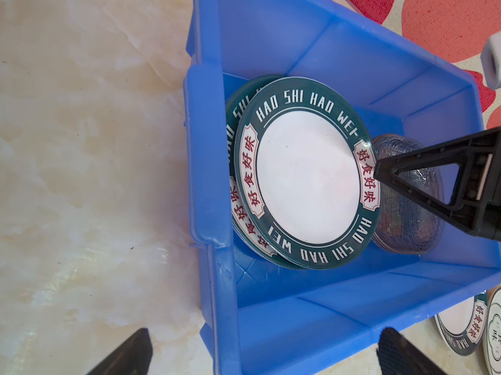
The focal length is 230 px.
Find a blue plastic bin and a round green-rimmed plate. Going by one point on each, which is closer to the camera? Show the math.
Blue plastic bin: pixel (290, 35), depth ≈ 19.9 cm
Round green-rimmed plate: pixel (304, 160), depth ≈ 24.0 cm
Compare the depths: 19.9 < 24.0
Closer to the camera: blue plastic bin
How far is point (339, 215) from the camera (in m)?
0.25
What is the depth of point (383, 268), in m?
0.32
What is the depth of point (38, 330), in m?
0.15
